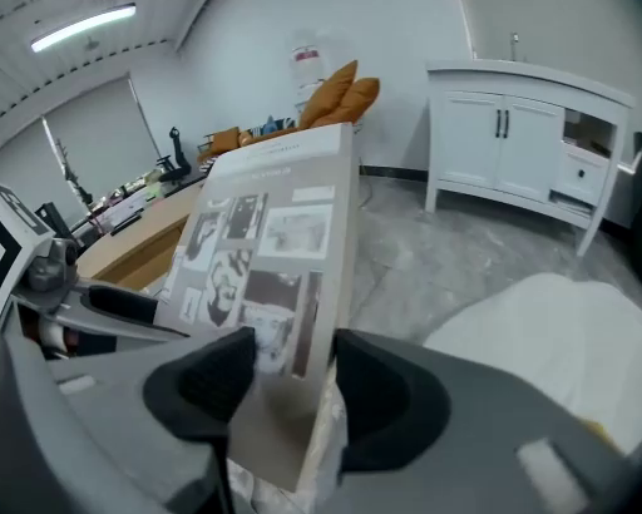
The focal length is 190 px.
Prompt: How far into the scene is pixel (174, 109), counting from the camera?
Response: 1565 millimetres

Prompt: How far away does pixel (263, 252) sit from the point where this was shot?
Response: 116 millimetres

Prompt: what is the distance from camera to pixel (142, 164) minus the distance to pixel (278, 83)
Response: 996 millimetres

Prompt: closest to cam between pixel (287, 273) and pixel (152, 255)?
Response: Pixel (287, 273)

